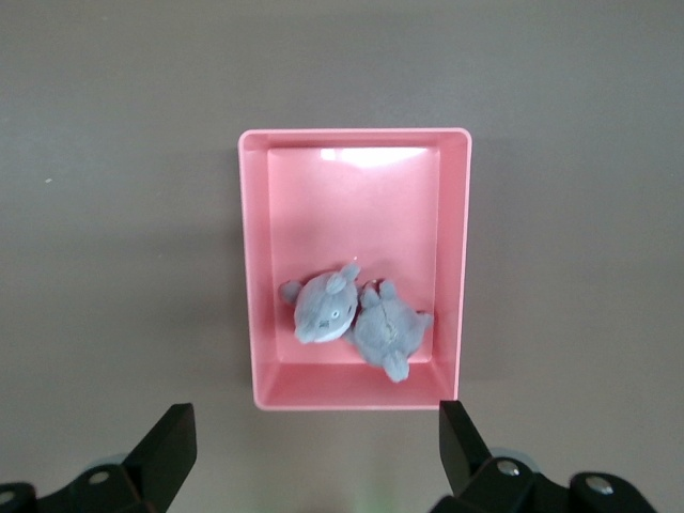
would the toys at pixel (324, 304) be more than 0.13 metres across
No
Give the depth of the pink bin at pixel (353, 203) relative to the camera. Use meters. Use a full sentence.
The scene depth at the pink bin at pixel (353, 203) is 0.538 metres.
